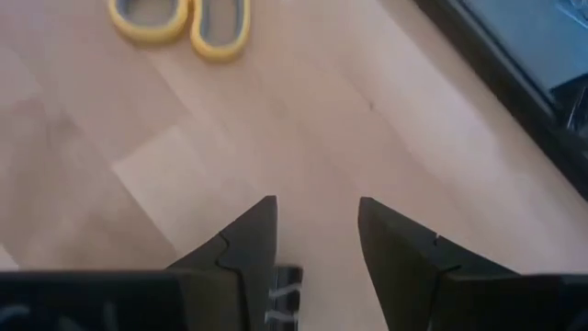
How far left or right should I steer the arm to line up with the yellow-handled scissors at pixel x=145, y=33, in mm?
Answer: 87 mm to the left
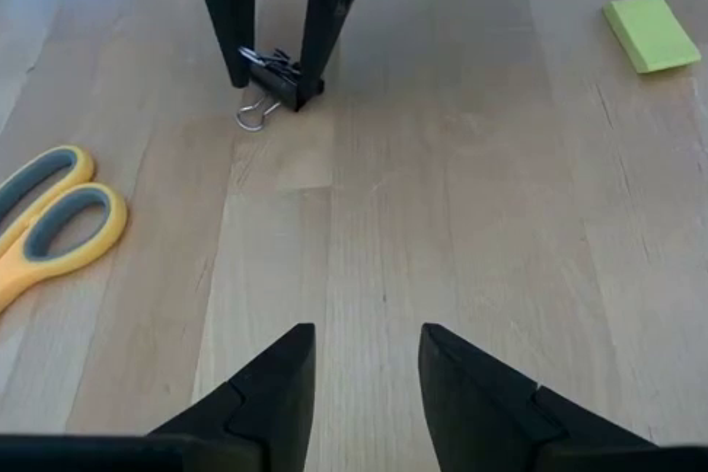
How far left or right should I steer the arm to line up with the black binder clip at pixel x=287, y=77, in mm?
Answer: 28 mm to the left
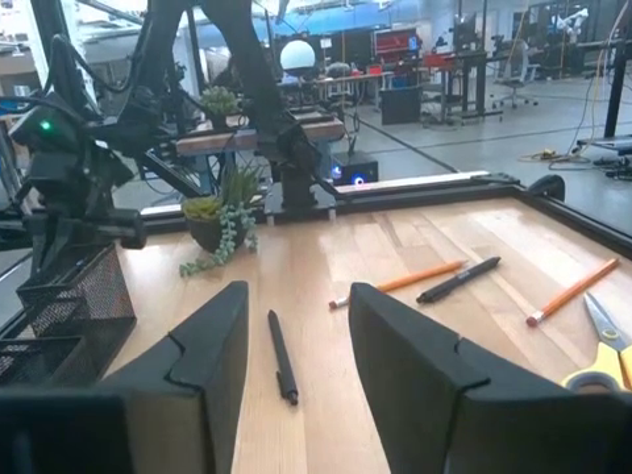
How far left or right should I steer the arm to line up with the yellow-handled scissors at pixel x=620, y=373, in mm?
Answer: 251 mm to the right
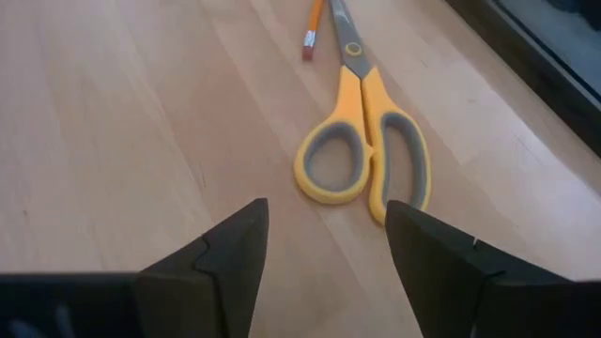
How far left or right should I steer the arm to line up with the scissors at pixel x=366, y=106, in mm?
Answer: 28 mm to the right
